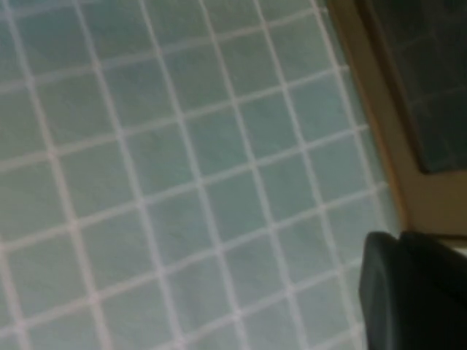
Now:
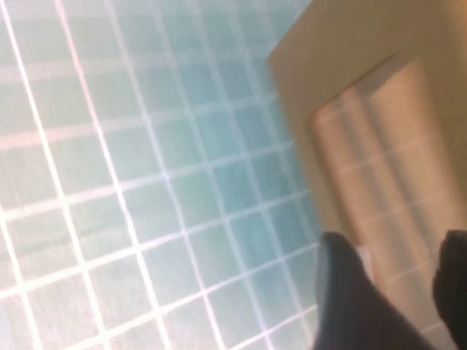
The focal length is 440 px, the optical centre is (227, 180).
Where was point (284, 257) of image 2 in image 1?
[188, 118]
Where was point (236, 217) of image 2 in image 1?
[116, 63]
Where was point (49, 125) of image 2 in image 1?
out of view
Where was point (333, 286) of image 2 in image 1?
on the gripper
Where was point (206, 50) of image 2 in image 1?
out of view
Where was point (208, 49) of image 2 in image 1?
out of view
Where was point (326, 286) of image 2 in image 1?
on the gripper
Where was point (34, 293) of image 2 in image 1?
out of view
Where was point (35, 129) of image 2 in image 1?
out of view
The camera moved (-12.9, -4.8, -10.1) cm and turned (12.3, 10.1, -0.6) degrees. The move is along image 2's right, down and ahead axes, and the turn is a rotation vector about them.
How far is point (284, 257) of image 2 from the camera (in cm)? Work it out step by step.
In image 1: (188, 118)
Lens distortion: small
With the camera's turn undone = (188, 118) rotated by (-12.3, -10.1, 0.6) degrees = (108, 212)
Disparity in x = 108 - 284 = -176 px
Pixels from centre = 108 - 227 = -119 px
Depth = (focal length * move right - pixels from centre * move ahead) / disparity = (440 * (-12.9) - (-119) * (-10.1)) / (-176) = (-5676 - 1201.9) / (-176) = -6877.9 / (-176) = 39.1 cm
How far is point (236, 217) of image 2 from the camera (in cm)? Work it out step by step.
In image 1: (116, 63)
Lens distortion: small
With the camera's turn undone = (116, 63) rotated by (-12.3, -10.1, 0.6) degrees = (35, 155)
Disparity in x = 35 - 236 = -201 px
Pixels from centre = 35 - 227 = -192 px
Depth = (focal length * move right - pixels from centre * move ahead) / disparity = (440 * (-12.9) - (-192) * (-10.1)) / (-201) = (-5676 - 1939.2) / (-201) = -7615.2 / (-201) = 37.9 cm
